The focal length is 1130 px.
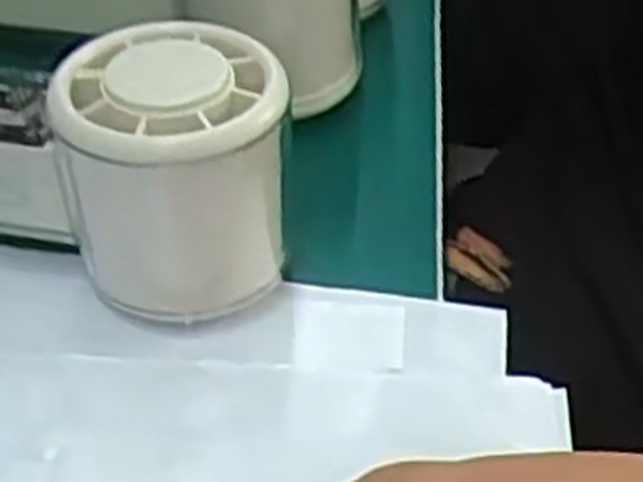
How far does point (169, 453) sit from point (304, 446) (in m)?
0.03

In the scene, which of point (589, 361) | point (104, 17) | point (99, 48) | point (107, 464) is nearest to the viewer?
point (107, 464)

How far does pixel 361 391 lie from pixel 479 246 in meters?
0.34

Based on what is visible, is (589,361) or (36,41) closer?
(36,41)

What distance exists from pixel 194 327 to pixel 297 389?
34mm

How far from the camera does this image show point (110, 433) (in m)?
0.27

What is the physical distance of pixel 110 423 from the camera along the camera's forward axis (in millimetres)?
267

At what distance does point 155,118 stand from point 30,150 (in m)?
0.04

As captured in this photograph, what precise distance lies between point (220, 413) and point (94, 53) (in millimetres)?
94

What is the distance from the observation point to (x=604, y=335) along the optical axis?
603mm

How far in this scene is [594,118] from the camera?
63.1 centimetres

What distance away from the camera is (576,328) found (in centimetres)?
60.7

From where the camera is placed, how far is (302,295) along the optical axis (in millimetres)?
308

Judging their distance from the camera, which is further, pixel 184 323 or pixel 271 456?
pixel 184 323

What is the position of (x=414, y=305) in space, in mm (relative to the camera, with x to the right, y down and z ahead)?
(25, 18, 307)

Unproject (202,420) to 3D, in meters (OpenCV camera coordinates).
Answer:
(-0.029, 0.043, 0.270)

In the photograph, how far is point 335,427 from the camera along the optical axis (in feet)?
0.89

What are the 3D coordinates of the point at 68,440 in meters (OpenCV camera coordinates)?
(-0.059, 0.046, 0.262)

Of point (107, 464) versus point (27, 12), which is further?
point (27, 12)

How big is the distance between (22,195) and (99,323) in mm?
39

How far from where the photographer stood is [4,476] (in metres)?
0.25

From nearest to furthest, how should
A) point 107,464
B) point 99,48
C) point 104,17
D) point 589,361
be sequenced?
point 107,464
point 99,48
point 104,17
point 589,361

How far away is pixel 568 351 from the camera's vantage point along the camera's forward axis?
1.984ft
